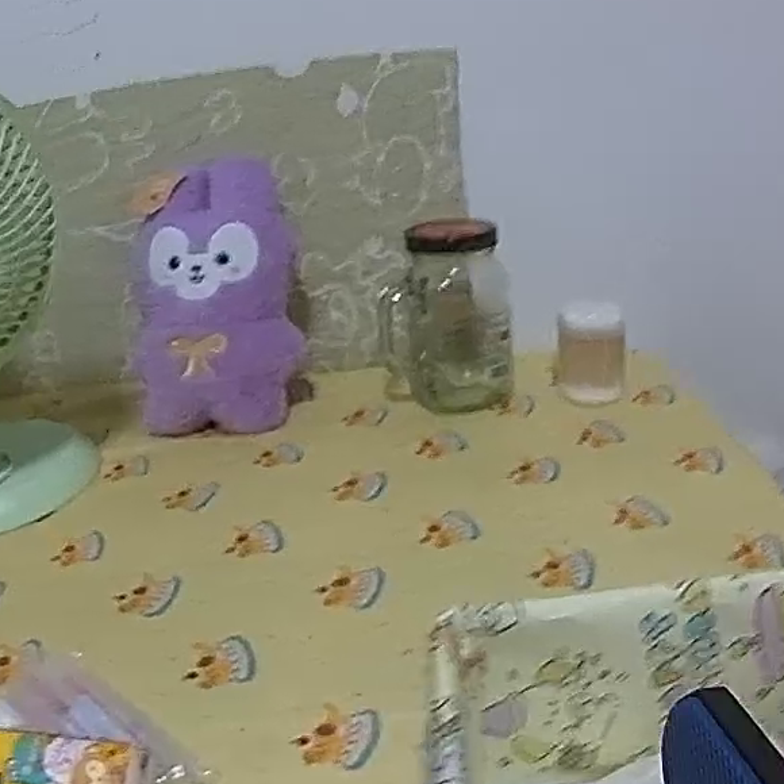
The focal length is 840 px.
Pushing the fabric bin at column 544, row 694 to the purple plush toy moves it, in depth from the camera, farther
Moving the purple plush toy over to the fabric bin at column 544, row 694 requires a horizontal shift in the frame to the right.
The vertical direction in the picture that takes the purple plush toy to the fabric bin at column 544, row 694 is down.
